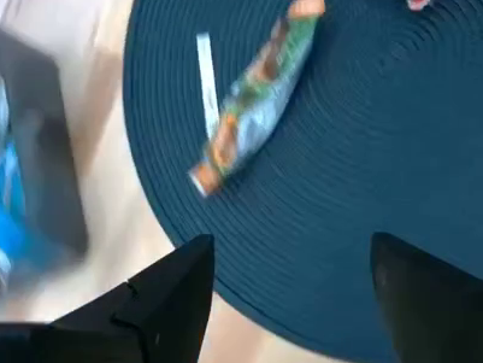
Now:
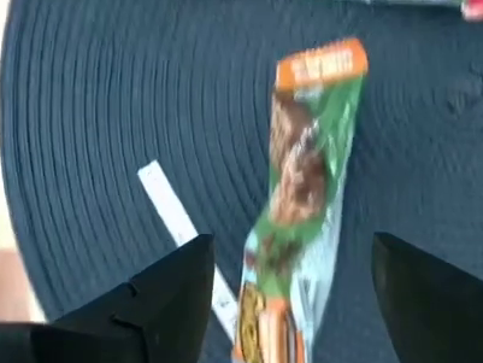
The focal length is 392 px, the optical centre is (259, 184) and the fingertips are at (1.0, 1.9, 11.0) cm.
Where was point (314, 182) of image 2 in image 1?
[275, 67]
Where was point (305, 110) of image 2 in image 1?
[286, 27]
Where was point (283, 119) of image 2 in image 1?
[277, 31]
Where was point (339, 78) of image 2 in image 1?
[313, 17]
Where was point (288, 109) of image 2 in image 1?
[281, 26]
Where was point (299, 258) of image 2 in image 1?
[251, 100]
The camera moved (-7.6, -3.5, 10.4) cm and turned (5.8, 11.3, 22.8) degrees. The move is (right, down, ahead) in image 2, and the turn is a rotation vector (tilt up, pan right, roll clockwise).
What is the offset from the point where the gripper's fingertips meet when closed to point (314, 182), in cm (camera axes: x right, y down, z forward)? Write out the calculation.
Same point in image 1: (275, 67)
Lens distortion: small
Without the rotation = (275, 67) rotated by (-5.8, -11.3, -22.8) degrees = (161, 124)
Shift in x = 161 - 314 = -153 px
Pixels from centre = 161 - 259 = -98 px
Depth = (focal length * move right - pixels from centre * move ahead) / shift = (392 * (-7.6) - (-98) * 10.4) / (-153) = (-2979.2 - (-1019.2)) / (-153) = -1960 / (-153) = 12.8 cm
Right of the camera = (x - centre x) * depth / focal length = (314 - 259) * 12.8 / 392 = 1.8 cm
Down from the camera = (y - centre y) * depth / focal length = (182 - 184) * 12.8 / 392 = -0.1 cm
From the fingertips = (right, down, depth) - fingertips = (1.8, -0.1, 12.8) - (1.0, 1.9, 11.0) = (0.8, -2.0, 1.8) cm
Is that point where the fingertips would close? no
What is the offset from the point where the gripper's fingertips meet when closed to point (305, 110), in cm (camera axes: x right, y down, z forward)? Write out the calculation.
Same point in image 1: (286, 27)
Lens distortion: small
Without the rotation = (286, 27) rotated by (-5.8, -11.3, -22.8) degrees = (156, 85)
Shift in x = 156 - 305 = -149 px
Pixels from centre = 156 - 259 = -103 px
Depth = (focal length * move right - pixels from centre * move ahead) / shift = (392 * (-7.6) - (-103) * 10.4) / (-149) = (-2979.2 - (-1071.2)) / (-149) = -1908 / (-149) = 12.8 cm
Right of the camera = (x - centre x) * depth / focal length = (305 - 259) * 12.8 / 392 = 1.5 cm
Down from the camera = (y - centre y) * depth / focal length = (110 - 184) * 12.8 / 392 = -2.4 cm
From the fingertips = (right, down, depth) - fingertips = (1.5, -2.4, 12.8) - (1.0, 1.9, 11.0) = (0.5, -4.3, 1.8) cm
Is that point where the fingertips would close? no
